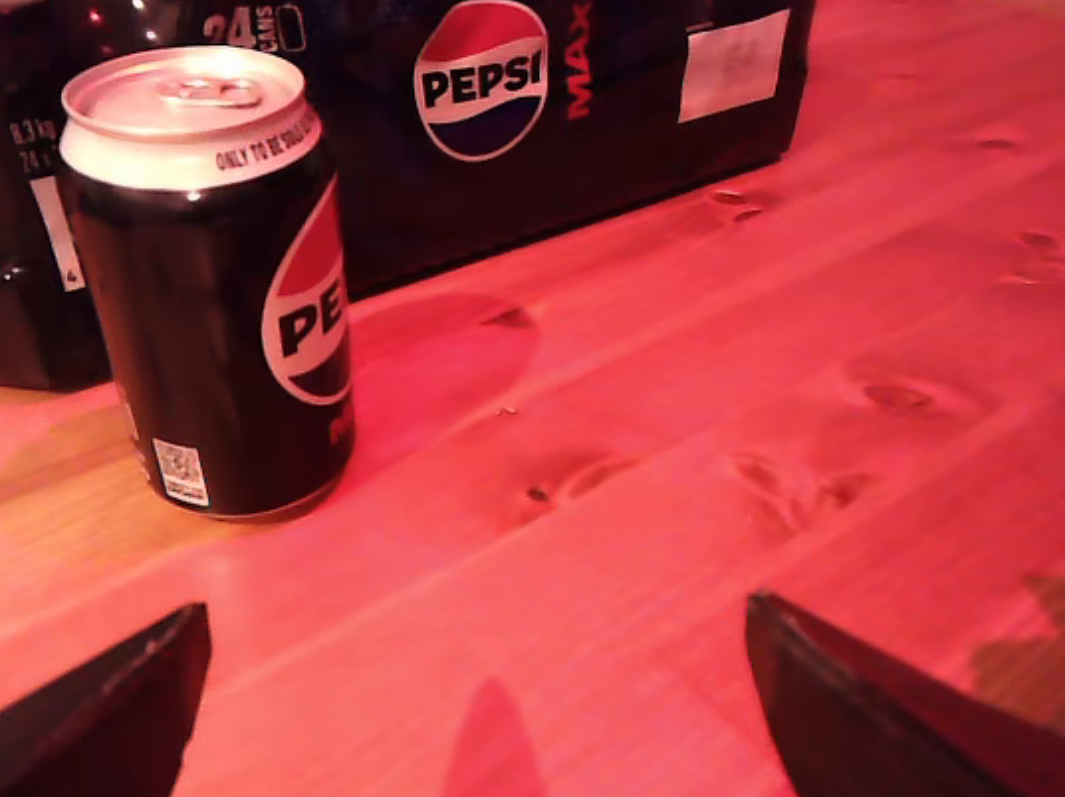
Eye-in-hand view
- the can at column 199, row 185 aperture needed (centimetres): 6.0
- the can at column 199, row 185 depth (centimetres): 19.1
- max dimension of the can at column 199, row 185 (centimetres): 12.4
